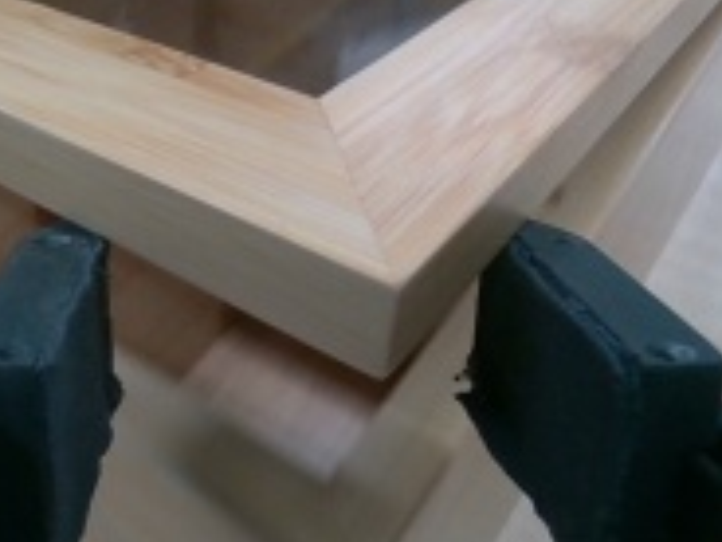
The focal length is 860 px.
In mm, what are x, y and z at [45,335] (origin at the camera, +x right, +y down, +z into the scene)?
(-26, 5, 68)

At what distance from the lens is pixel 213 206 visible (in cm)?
7.5

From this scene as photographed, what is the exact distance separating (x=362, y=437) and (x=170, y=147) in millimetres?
35

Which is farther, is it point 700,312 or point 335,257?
point 700,312

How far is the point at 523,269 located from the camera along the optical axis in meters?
0.09

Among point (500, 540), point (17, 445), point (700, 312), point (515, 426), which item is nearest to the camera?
point (17, 445)

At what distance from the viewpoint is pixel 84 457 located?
7.6cm

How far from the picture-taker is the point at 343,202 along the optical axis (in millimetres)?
77

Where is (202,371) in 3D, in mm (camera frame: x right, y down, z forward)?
(-18, 11, 95)

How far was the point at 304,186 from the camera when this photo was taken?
0.256 feet

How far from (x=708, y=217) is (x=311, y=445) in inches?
7.84

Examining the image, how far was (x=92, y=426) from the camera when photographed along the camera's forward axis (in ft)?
0.26

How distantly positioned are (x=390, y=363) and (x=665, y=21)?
0.240ft

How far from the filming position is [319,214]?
0.247 ft

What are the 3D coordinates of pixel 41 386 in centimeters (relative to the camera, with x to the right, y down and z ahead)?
(-2.5, 0.9, 6.5)

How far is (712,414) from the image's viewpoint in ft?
0.24

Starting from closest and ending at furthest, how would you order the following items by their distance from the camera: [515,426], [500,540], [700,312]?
[515,426] → [500,540] → [700,312]

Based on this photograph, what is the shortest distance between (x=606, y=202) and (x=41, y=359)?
0.10 meters

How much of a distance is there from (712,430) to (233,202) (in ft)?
0.14

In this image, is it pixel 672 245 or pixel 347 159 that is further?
pixel 672 245

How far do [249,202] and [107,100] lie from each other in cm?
2.3

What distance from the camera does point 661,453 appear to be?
2.92 inches

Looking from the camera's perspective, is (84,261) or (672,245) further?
(672,245)
